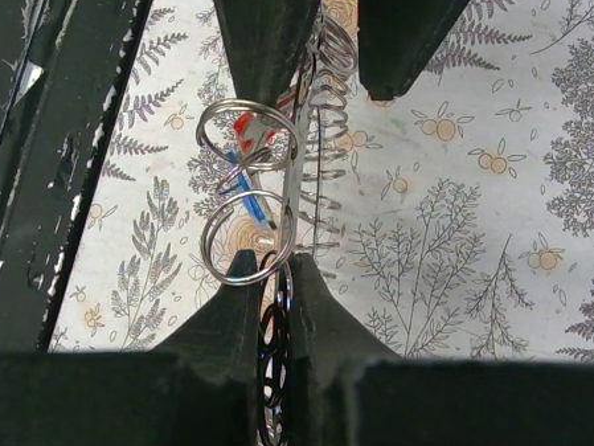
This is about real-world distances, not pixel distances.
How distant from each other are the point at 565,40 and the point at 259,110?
0.277 metres

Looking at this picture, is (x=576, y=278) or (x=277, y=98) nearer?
(x=277, y=98)

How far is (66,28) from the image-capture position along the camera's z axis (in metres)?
0.320

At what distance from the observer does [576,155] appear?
30.4cm

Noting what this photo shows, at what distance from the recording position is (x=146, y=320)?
1.002 ft

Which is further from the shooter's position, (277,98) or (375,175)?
(375,175)

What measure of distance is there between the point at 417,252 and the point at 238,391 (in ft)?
0.880

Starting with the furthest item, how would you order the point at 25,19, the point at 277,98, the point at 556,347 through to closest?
the point at 25,19, the point at 556,347, the point at 277,98

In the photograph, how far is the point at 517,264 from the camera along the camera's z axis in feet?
0.986

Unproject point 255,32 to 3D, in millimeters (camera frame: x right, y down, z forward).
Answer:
(-8, -36, 95)

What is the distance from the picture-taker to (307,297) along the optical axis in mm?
107

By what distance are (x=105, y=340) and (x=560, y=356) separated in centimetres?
26.1

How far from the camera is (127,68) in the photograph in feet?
1.041

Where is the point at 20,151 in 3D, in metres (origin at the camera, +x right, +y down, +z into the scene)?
(-0.173, -0.045, 0.314)

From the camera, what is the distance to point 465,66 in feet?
1.017

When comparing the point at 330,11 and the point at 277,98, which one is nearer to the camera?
the point at 277,98

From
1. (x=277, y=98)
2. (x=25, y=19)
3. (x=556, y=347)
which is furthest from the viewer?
(x=25, y=19)

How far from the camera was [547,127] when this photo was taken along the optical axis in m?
0.305

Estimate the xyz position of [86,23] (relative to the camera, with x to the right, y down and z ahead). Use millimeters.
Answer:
(-134, -128, 320)

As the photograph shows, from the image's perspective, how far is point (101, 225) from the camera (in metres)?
0.311

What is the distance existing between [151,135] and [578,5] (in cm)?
27.1

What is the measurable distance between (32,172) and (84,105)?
5.3 cm

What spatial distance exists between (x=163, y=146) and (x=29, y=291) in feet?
0.391
